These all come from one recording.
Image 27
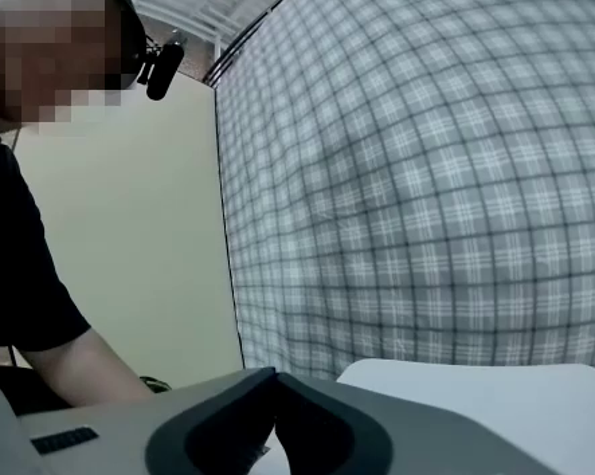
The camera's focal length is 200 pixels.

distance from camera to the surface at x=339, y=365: 18.2 in.
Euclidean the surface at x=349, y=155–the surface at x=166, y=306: 29.6 in.
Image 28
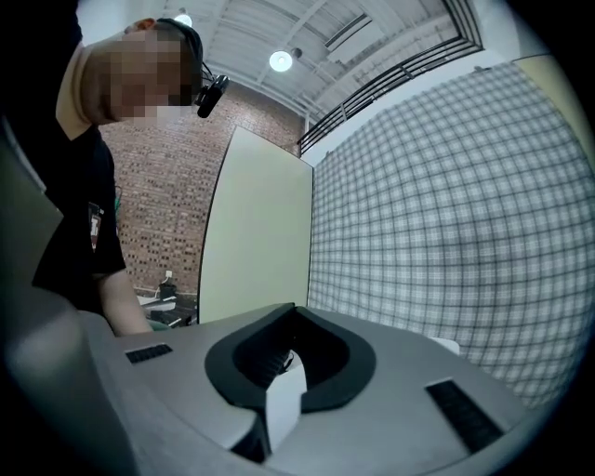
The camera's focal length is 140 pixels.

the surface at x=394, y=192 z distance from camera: 25.2 in.
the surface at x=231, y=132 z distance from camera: 91.1 in.
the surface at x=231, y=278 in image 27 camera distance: 34.0 in.
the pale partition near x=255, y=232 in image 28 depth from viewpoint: 37.2 in.
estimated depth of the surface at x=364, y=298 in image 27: 16.8 in.
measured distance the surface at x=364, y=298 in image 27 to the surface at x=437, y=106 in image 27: 16.5 in.
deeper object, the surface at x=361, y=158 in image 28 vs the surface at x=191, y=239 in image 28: The surface at x=191, y=239 in image 28.
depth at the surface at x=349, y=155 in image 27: 18.3 in.
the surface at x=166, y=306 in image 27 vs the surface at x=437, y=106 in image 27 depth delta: 11.5 in.
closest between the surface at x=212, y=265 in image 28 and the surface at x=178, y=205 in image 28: The surface at x=212, y=265 in image 28.
